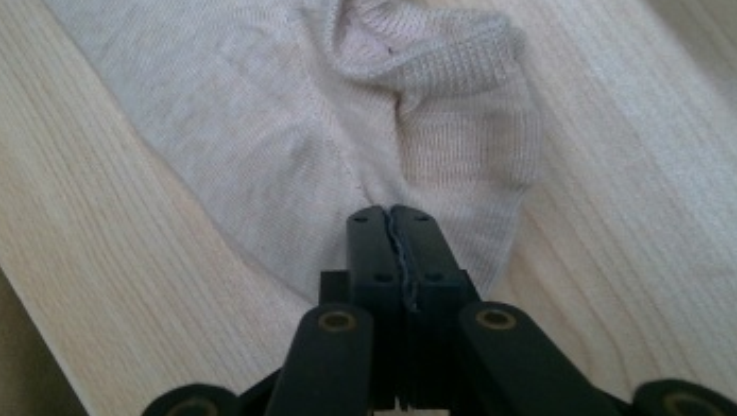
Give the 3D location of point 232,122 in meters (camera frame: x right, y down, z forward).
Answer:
(-0.035, -0.022, 0.118)

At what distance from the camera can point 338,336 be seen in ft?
0.199

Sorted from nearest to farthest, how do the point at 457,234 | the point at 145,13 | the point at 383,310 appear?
the point at 383,310
the point at 457,234
the point at 145,13

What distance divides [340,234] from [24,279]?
0.096 m

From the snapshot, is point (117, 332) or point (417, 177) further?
point (117, 332)

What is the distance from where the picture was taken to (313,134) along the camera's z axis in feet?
0.377

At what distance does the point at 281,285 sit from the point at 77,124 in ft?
0.239

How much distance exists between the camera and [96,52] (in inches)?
4.84

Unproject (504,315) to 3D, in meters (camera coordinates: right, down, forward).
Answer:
(0.019, 0.015, 0.067)

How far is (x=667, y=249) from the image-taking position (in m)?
0.106

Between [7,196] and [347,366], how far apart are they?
125 mm

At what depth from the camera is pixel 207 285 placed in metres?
0.119

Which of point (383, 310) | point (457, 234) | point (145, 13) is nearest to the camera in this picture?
point (383, 310)

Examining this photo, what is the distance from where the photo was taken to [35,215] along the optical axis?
12.6cm

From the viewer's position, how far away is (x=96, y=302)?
12.3cm

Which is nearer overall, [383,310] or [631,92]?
[383,310]

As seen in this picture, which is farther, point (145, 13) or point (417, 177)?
point (145, 13)

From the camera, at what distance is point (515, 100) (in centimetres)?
11.0

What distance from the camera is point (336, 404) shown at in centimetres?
5.0

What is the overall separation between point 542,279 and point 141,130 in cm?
10.9

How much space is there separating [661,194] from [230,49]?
4.30 inches

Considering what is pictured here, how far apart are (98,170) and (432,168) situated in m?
0.091

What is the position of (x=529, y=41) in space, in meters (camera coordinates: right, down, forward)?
(0.038, -0.039, 0.110)
